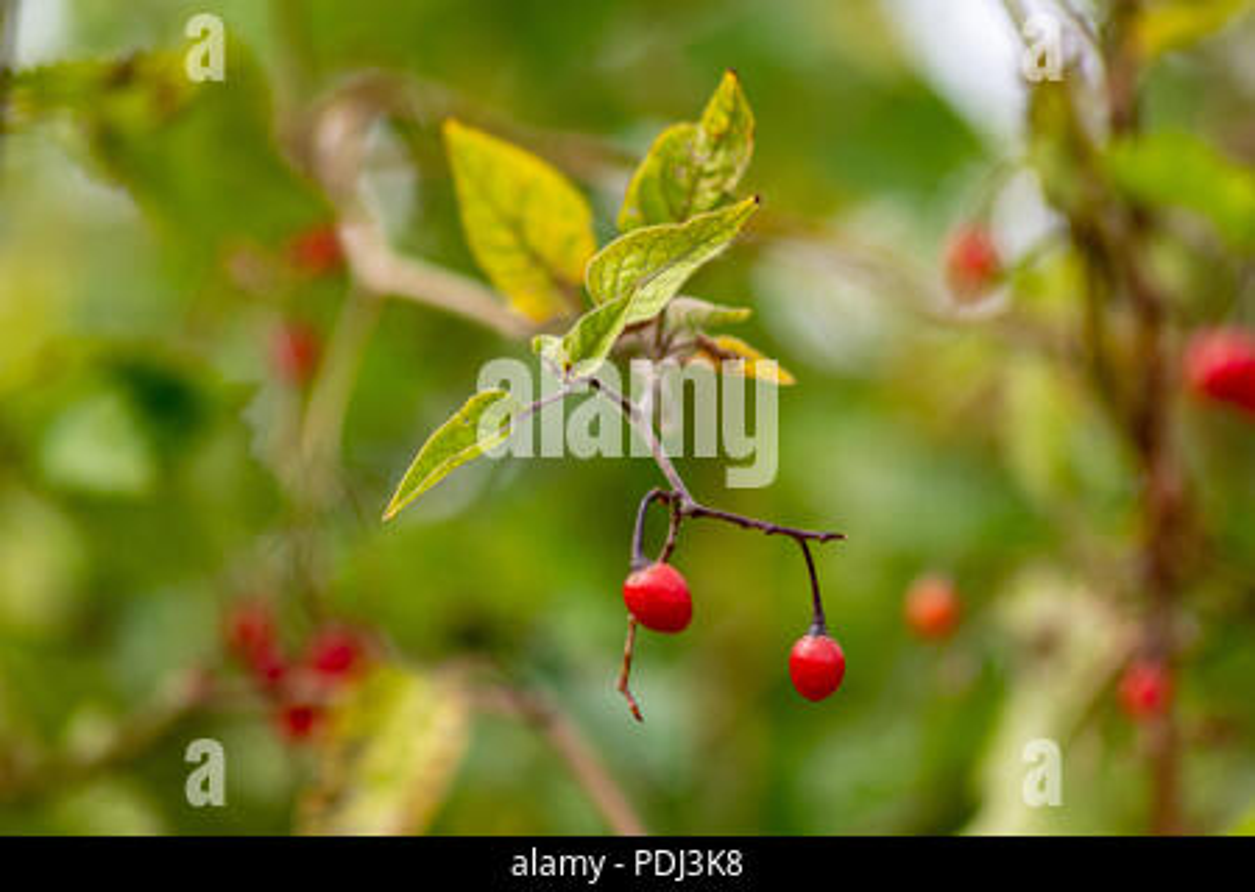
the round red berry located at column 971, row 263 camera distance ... 35.4 cm
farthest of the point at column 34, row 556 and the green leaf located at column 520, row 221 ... the point at column 34, row 556
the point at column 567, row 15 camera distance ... 42.9 cm
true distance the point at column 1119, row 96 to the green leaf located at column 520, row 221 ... 12.8 cm
